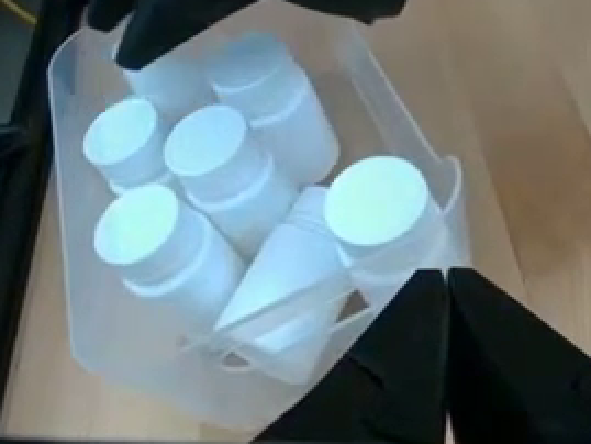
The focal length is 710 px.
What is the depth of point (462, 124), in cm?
34.5
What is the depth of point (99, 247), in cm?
26.4
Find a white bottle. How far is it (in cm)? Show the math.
Location: (242, 192)
Edge pixels: (187, 119), (271, 232)
Size in pixels = √((271 − 187)² + (232 − 119)²) = 141 px
Real size ≈ 5.7 cm
Distance from the camera = focal length × real size ÷ size in pixels = 710 × 5.7 ÷ 141 = 28.7 cm
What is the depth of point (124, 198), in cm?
27.6
